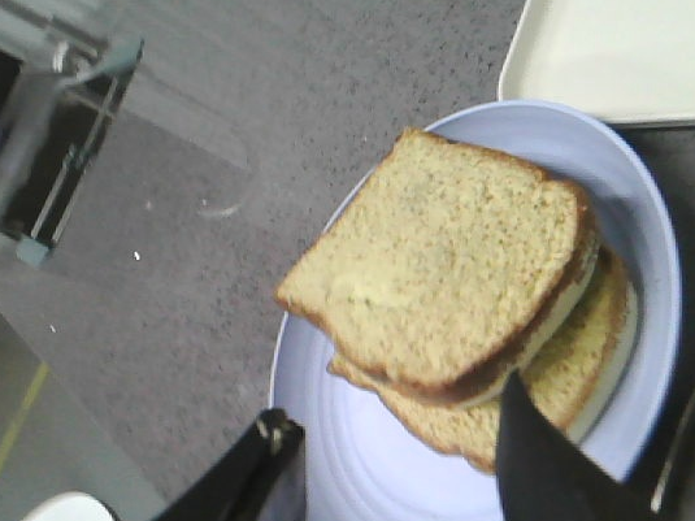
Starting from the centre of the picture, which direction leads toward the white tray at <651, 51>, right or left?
Right
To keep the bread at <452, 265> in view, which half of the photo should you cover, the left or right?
Left
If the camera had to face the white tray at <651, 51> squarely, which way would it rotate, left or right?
Right
